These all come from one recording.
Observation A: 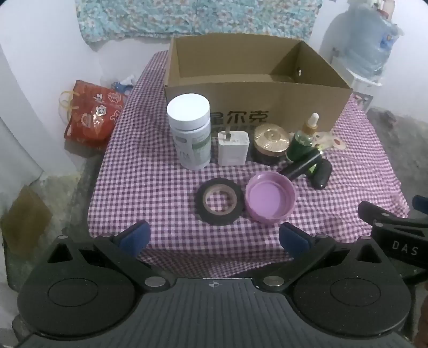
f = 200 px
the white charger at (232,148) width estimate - 42 millimeters
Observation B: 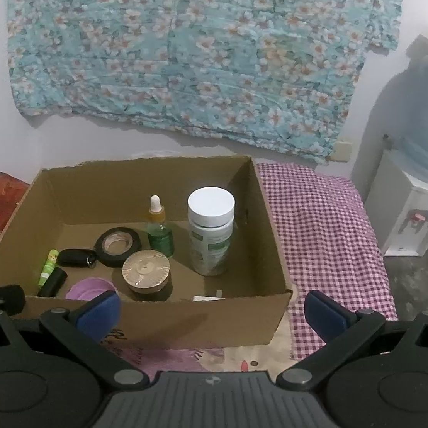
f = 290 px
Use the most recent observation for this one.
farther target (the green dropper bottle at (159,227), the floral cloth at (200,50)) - the floral cloth
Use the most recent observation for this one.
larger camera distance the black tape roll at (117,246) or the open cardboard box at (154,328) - the black tape roll
